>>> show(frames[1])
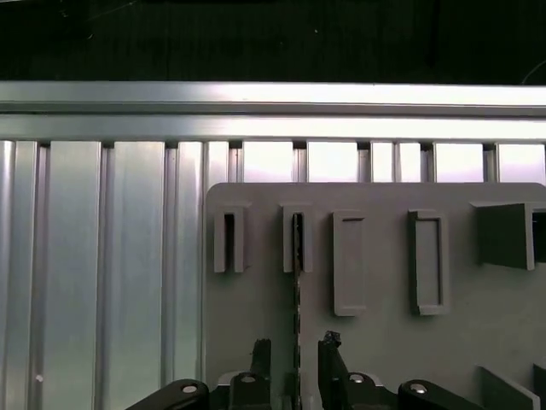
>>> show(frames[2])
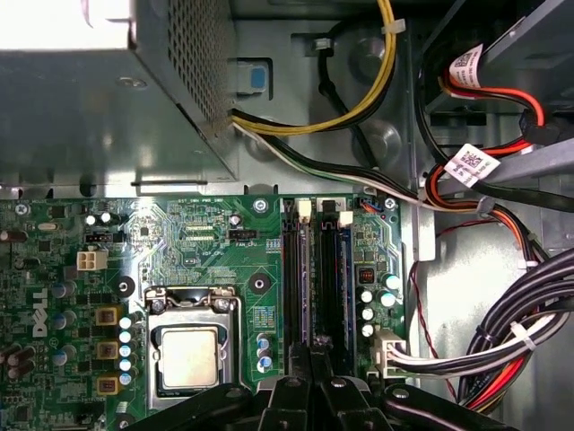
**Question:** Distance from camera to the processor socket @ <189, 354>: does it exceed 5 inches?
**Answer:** Yes

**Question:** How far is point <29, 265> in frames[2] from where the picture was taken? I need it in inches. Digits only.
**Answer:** 7.6

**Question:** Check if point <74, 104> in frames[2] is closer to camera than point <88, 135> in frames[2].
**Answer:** Yes

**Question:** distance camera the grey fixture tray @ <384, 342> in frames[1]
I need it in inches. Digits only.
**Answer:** 7.8

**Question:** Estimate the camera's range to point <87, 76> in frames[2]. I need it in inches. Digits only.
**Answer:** 2.7

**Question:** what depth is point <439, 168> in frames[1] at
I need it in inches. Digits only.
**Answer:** 8.2

